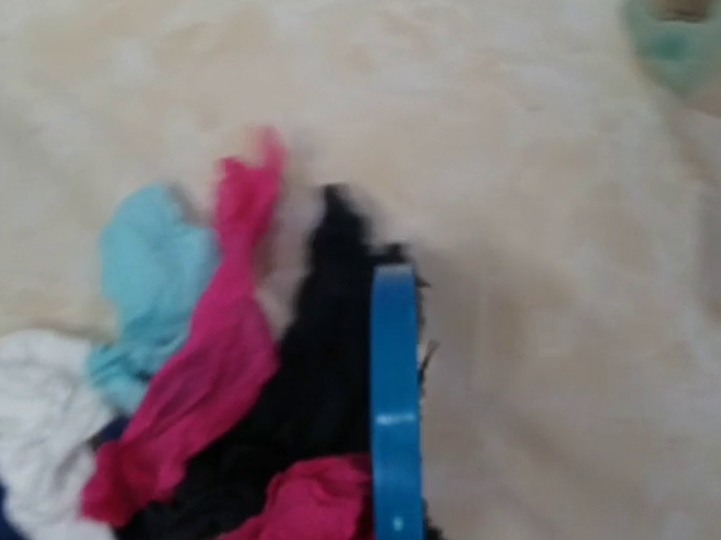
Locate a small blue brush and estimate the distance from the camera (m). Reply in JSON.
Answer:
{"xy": [395, 436], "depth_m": 0.113}

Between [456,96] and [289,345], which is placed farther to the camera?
[456,96]

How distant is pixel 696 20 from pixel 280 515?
0.615ft

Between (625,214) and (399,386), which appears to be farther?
(625,214)

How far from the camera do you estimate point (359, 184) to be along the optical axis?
218 millimetres

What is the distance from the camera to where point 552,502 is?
0.201 m

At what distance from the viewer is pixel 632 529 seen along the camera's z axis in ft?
0.660

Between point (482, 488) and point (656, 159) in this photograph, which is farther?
point (656, 159)

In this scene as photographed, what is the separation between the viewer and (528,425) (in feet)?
0.674

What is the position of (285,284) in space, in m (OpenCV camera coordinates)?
(-0.022, 0.004, 0.207)

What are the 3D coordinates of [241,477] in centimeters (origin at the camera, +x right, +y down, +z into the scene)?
(-2.9, 5.1, 17.1)

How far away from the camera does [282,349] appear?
0.188 metres

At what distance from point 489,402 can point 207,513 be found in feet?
0.285

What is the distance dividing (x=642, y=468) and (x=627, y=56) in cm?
14.2

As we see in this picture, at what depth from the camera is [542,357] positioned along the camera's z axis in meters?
0.211

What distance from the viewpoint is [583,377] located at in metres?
0.211

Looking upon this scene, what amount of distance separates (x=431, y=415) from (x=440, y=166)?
77 millimetres

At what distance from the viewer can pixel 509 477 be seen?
20.1cm
